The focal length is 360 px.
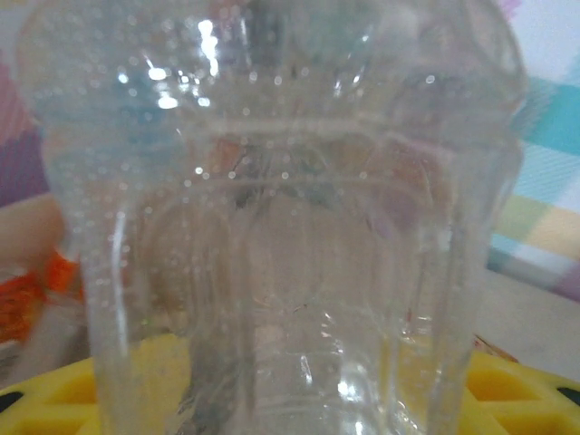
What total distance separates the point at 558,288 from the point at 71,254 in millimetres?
760

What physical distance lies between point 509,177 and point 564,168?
0.222ft

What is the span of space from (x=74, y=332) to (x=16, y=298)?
50 millimetres

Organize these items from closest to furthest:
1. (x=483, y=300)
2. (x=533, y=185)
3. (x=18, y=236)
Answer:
(x=18, y=236), (x=533, y=185), (x=483, y=300)

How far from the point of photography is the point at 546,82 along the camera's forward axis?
17.98 inches

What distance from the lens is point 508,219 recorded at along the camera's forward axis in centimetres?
59.5

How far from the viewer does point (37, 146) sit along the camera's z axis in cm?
30.8

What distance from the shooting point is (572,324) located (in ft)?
1.944

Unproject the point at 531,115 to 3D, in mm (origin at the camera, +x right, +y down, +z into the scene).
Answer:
(341, -143, 487)

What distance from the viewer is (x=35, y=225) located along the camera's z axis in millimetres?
291

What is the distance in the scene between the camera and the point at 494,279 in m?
0.649

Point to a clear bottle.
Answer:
[280,227]

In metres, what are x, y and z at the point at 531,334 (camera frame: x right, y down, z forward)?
(0.402, 0.189, 0.573)

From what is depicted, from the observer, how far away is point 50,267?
0.292 meters

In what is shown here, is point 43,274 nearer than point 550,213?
Yes

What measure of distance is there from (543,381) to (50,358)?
32.4 centimetres

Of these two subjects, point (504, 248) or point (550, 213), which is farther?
point (504, 248)

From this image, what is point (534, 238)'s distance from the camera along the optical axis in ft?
1.963
